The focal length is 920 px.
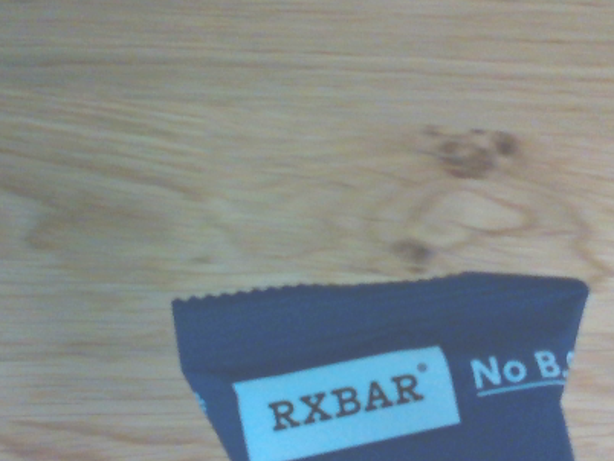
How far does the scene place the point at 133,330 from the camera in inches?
10.73

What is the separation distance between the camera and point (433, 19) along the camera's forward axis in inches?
12.22

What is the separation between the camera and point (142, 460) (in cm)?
26.5

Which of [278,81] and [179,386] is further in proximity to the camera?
[278,81]

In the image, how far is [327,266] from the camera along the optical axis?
0.287m

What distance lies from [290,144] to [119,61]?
60 mm

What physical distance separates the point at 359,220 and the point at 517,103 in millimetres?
66

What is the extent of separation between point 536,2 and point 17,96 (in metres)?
0.173

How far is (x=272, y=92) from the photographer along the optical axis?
11.67 inches

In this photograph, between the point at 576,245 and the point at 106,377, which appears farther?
the point at 576,245

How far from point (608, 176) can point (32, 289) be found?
0.184m

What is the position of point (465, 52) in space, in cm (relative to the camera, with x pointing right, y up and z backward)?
(5.1, 5.8, -31.0)

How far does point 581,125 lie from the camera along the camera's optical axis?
310 millimetres

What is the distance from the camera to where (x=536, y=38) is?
31.5cm

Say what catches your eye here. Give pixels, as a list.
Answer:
- protein bar (410, 452)

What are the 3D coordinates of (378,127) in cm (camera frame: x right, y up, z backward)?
(2.3, 3.3, -29.9)

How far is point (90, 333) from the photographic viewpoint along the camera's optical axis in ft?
0.888
